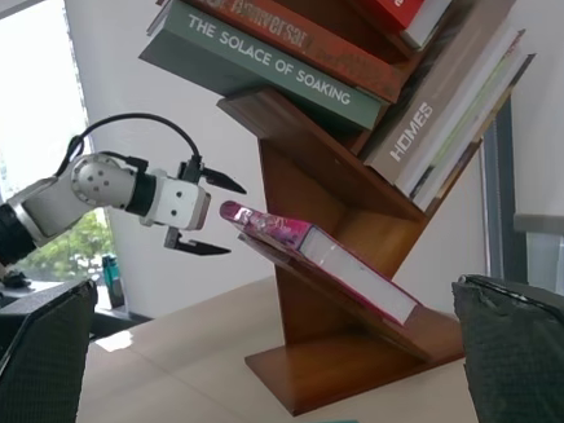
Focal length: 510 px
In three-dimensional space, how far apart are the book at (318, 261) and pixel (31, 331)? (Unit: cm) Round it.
32 cm

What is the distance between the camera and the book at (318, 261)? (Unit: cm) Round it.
38 cm

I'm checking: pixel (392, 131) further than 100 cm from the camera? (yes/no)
no

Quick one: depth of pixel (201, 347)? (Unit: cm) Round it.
71 cm

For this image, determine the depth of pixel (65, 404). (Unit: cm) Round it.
8 cm

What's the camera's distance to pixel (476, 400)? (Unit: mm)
95 mm

